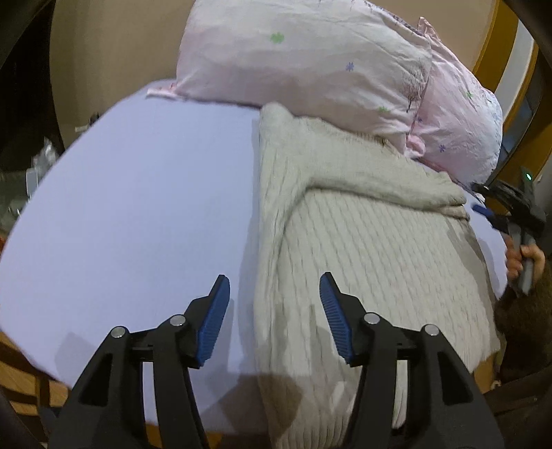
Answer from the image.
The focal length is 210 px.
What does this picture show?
A cream piece of fabric is spread out on a bed with a lilac sheet, with black gripper fingers in the foreground.
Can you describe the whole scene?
A bed with a pale lilac sheet has white patterned pillows at its far end and a cream knit-looking item laid across it. Two black gripper fingers reach in from the bottom of the view. At the right edge, a hand is next to another black gripper-like device.
Estimate depth: the lavender sheet at (x=138, y=207). In inches, please.
6.7 inches
Of the spot at (x=399, y=145) and the cream knit sweater at (x=362, y=248), which has the smaller depth?
the cream knit sweater at (x=362, y=248)
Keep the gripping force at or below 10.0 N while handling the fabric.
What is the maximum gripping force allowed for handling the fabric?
10.0 N
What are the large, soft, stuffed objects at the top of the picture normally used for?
Resting the head on
